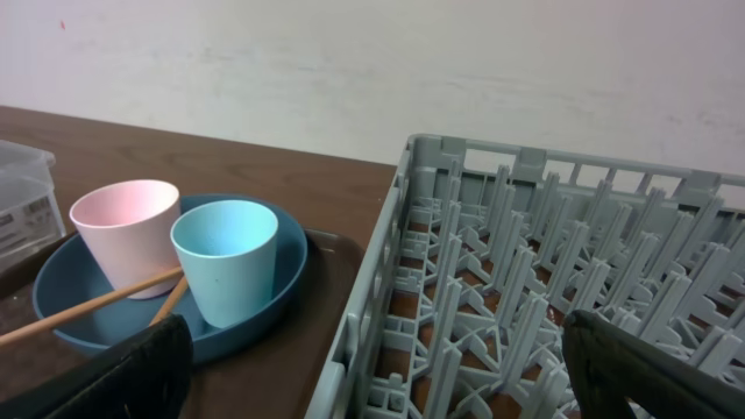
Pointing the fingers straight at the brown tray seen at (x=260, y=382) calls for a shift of 79mm to the left and 154mm down.
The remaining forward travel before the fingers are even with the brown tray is 121mm.
